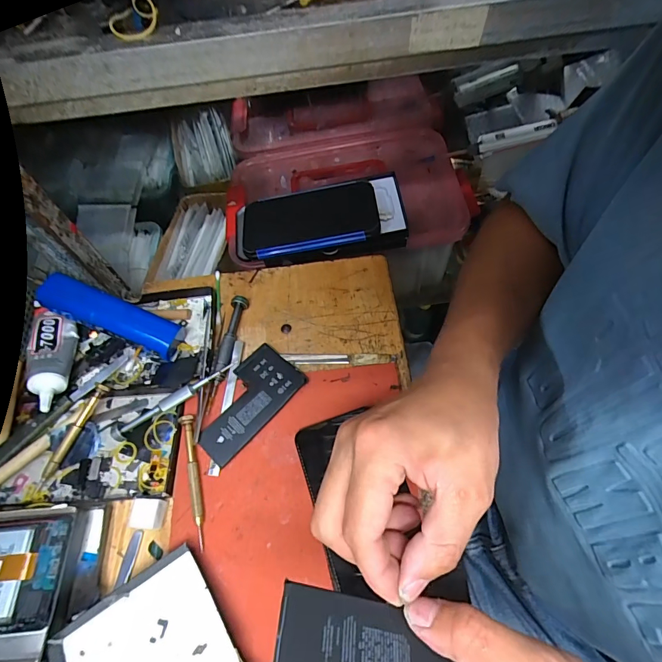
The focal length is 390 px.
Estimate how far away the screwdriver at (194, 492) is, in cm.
32.9
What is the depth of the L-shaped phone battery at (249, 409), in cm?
36.2
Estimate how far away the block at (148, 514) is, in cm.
31.9
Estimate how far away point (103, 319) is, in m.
0.361
